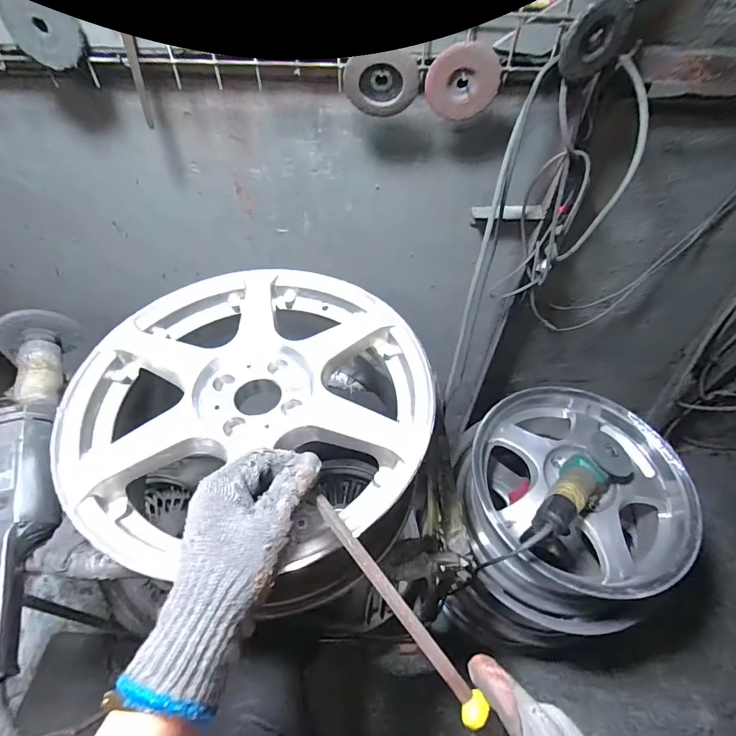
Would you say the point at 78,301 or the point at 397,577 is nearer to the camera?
the point at 397,577

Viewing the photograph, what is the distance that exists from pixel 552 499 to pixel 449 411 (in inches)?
22.57

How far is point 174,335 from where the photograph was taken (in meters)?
0.594

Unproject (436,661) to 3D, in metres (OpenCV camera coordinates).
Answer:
(0.048, 0.202, 0.285)

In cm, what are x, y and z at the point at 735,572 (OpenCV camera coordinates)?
(99.3, 55.3, 111.8)

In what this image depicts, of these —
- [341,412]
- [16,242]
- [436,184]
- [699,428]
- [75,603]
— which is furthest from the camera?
[699,428]

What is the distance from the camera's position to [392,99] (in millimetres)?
557

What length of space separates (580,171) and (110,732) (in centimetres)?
81.4

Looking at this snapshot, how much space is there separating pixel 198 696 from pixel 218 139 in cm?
70.7

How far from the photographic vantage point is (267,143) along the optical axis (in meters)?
0.665

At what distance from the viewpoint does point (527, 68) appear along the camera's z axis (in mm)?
525

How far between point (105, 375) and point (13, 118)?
0.446m

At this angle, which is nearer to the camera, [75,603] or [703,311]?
[703,311]

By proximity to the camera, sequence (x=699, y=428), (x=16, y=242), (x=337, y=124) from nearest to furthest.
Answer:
(x=337, y=124)
(x=16, y=242)
(x=699, y=428)

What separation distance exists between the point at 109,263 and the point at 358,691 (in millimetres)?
1127

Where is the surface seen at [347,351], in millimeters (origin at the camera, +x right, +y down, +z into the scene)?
(-27, -22, 547)

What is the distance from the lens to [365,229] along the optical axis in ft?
2.536

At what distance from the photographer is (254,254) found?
2.657ft

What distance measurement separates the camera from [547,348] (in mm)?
1072

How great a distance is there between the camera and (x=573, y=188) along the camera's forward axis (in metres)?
0.673

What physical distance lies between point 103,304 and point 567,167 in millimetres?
909

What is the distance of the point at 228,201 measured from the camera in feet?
2.404

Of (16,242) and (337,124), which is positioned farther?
(16,242)
